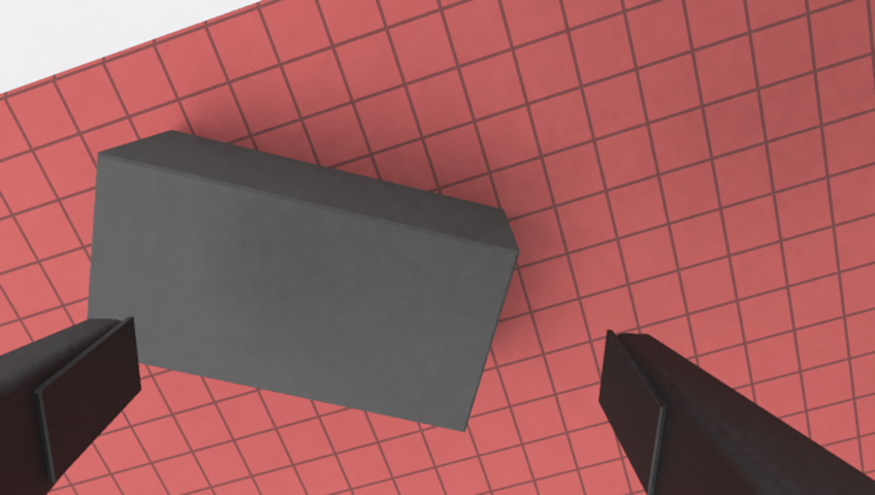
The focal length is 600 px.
[request] Find the gripper displacement, left-right and up-down in the camera view, that aligns it with the box at [299, 276]. Report lengths in cm. Count right and down as positive.
[reply] [-2.1, -0.6]
[request] Tell me the along-axis distance from the gripper's tips to the box at [299, 276]. Report lengths in cm.
[reply] 3.4
[request] How far should the hand move laterally to line up with the spot at [798, 116] in cm? Use signs: + is right.
[reply] 12.0
[request] How big is the sideways gap from the hand to the spot at [12, 296], and which way in cm? Use signs: + is right.
[reply] -12.6
[request] find the forward offset of the spot at [12, 296] from the fingertips along the gripper's axis
Report lengths in cm.
[reply] 7.9
[request] How far does the spot at [834, 69] sit to either side of the jaws in cm? Positive means right.
[reply] 12.8
